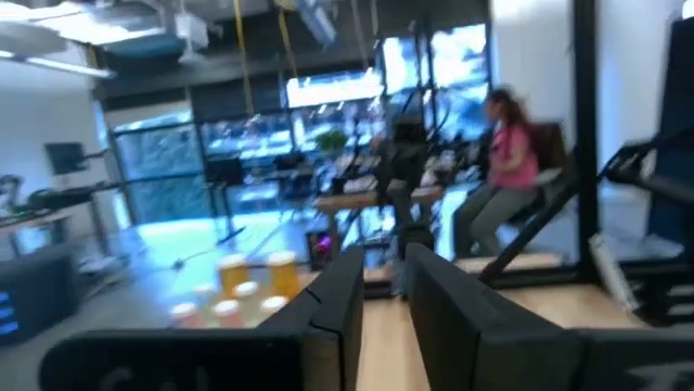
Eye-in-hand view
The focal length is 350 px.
Between the surface at 365,356 and the surface at 230,324, the one more in the foreground is the surface at 230,324.
Looking through the camera, the surface at 16,57 is about 3.58 meters away.
The distance from the camera to the surface at 321,47 exceeds that to the surface at 35,232 by 0.95 meters.
